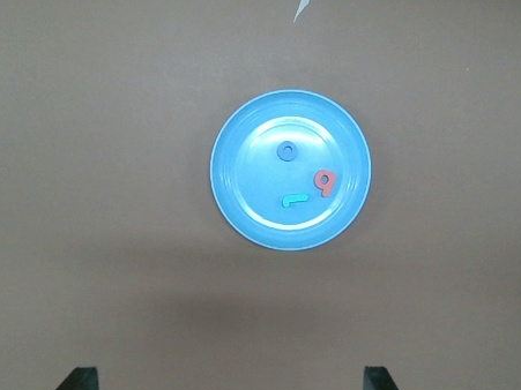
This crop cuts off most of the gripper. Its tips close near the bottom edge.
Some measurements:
Is the gripper going to be short of the blue plate at (289, 156) even after moving 700 millimeters in the direction it points?
1: Yes
2: No

2

left/right + up/down from the tool axis to the blue plate at (289, 156)
1: 45 millimeters left, then 91 millimeters up
2: 45 millimeters right, then 91 millimeters down
3: 45 millimeters left, then 91 millimeters down
4: 45 millimeters right, then 91 millimeters up

4

